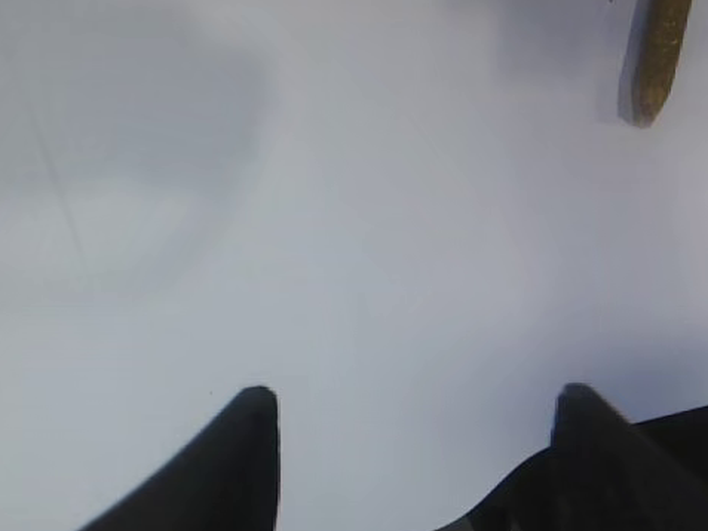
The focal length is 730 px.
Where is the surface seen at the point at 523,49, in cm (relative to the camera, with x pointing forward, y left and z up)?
(26.5, -6.2, 8.0)

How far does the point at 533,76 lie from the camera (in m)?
0.267

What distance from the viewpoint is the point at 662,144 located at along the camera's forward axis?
0.279 metres

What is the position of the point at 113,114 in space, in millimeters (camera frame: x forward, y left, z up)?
(256, 82, 52)

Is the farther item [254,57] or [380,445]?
[380,445]

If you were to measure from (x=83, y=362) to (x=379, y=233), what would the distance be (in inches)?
4.60

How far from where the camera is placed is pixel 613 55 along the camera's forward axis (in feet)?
0.882

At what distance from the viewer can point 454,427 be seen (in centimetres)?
29.7

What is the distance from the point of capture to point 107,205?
26.3cm

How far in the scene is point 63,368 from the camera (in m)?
0.275

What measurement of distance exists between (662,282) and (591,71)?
9.1 centimetres

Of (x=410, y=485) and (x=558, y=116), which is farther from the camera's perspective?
(x=410, y=485)

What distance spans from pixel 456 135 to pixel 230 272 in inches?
3.85

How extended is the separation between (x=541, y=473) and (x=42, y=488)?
20.1 centimetres

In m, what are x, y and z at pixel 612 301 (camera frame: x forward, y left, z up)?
(0.292, -0.105, -0.015)

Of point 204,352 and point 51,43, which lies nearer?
point 51,43

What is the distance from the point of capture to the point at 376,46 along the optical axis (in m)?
0.259

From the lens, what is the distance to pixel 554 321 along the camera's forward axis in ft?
0.955

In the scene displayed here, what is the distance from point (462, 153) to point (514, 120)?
0.023 metres

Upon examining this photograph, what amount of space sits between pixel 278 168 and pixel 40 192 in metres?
0.081

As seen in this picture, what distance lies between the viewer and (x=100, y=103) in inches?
10.04
